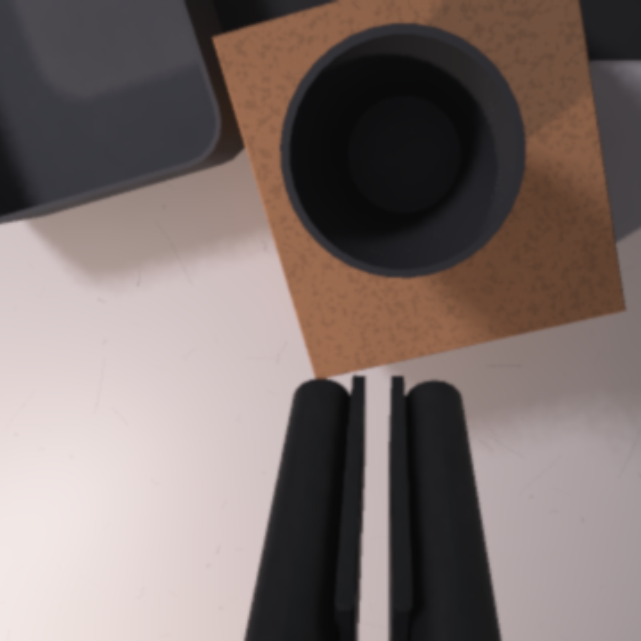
What distance along the pointing axis separates the jaws from the cup seen at (403, 150)? No need to be exact. Tell me briefly. Answer: Roughly 18 cm ahead of the tips.
How much farther forward along the approach axis is the box seen at (533, 248) than the fingertips? No need to be exact. Tell me briefly. Answer: About 17 cm.
Test item: indicate whether the box seen at (533, 248) is located left or right of the gripper. Answer in a sentence. Answer: I'd say right.
Where is the cup seen at (403, 150) left-right relative to the gripper fingers, and how far? No need to be exact. Tell me briefly. Answer: 1 cm to the right, roughly.
distance camera the surface at (251, 180)
No need to be exact. Tell me briefly. Answer: 37 cm or so.
How much space is there between your fingertips and the surface at (38, 360)? No need to be exact. Answer in a sentence. Answer: Distance is 38 cm.
In which lateral direction, left or right, does the surface at (251, 180) sit relative to the gripper? Tell me briefly. Answer: Left, no doubt.
